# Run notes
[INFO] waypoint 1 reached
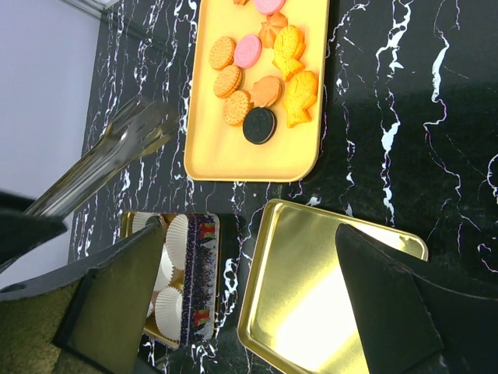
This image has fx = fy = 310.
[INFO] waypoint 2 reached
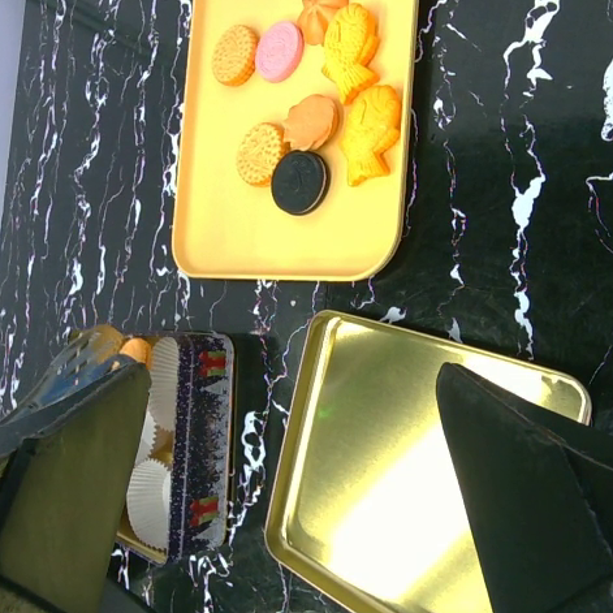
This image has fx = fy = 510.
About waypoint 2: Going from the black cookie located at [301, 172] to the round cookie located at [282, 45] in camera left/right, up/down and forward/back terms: 0.015 m left, 0.103 m up and 0.023 m forward.
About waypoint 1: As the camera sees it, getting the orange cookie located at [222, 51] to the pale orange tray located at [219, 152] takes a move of 0.004 m left, 0.144 m down and 0.001 m back.
